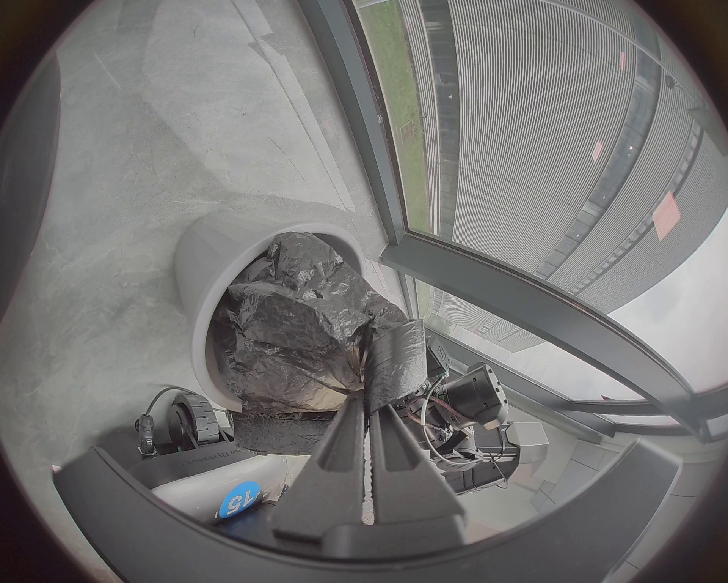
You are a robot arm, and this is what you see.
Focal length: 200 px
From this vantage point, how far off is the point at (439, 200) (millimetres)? roughly 555 millimetres
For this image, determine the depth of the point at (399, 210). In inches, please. roughly 25.0 inches
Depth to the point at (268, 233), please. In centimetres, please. roughly 12.4 centimetres
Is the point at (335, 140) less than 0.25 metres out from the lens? no
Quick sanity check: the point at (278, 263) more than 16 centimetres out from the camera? no
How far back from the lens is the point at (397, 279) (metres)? roughly 1.010 metres
